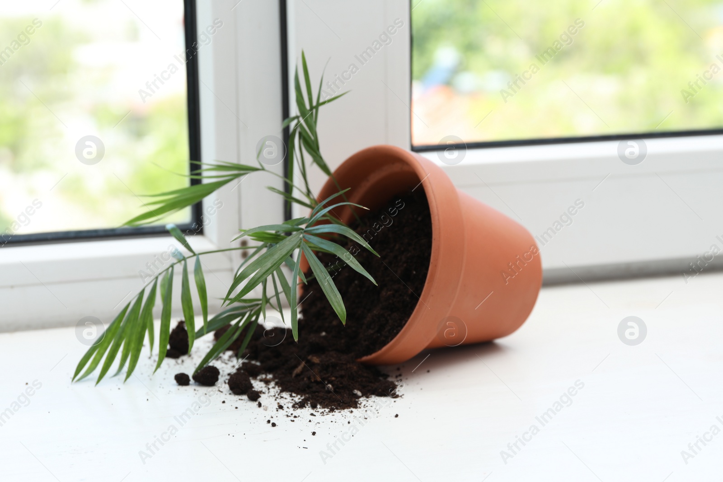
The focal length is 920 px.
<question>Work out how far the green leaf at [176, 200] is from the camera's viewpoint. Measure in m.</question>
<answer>Approximately 0.585 meters.</answer>
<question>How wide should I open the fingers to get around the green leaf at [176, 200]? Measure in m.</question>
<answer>Approximately 0.012 meters.</answer>
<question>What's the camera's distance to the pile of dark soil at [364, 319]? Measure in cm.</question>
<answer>Approximately 56.0 centimeters.</answer>
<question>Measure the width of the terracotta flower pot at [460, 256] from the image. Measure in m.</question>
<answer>Approximately 0.139 meters.</answer>
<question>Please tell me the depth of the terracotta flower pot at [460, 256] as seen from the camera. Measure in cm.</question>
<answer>Approximately 52.1 centimeters.</answer>
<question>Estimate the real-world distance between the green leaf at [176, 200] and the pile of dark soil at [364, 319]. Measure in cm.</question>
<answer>Approximately 14.2 centimeters.</answer>
